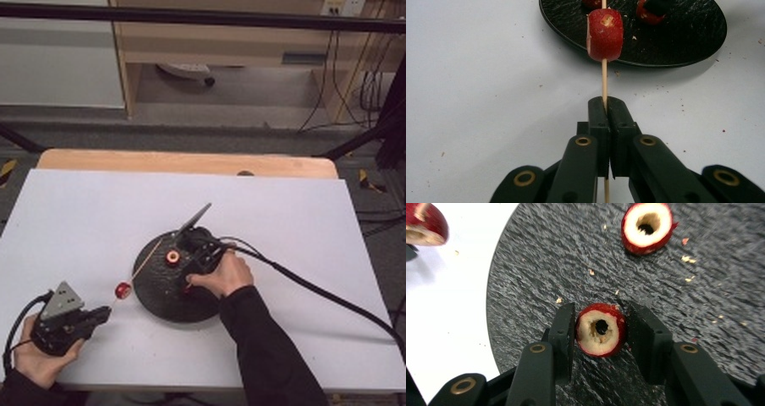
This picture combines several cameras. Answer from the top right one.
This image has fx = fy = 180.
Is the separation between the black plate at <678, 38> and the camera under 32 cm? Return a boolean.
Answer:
True
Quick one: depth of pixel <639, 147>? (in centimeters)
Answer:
~6.7 cm
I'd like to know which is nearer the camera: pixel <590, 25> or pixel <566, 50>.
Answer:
Pixel <590, 25>
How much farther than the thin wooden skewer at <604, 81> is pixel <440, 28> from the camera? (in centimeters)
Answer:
~8.8 cm
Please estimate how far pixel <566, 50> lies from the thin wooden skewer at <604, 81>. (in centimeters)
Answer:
~9.8 cm
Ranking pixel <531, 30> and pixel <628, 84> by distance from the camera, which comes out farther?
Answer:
Pixel <531, 30>
